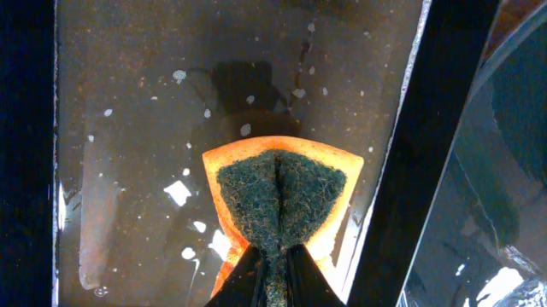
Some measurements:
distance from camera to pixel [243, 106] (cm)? About 14.1 centimetres.
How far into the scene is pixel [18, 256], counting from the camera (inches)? Looks like 4.9 inches.
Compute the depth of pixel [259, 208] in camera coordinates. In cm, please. 9.0 centimetres, roughly.
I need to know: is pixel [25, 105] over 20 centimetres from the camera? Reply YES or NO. NO
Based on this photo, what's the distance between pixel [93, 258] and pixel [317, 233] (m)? Somewhere around 0.134 metres.
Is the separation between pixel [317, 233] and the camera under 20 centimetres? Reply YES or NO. YES
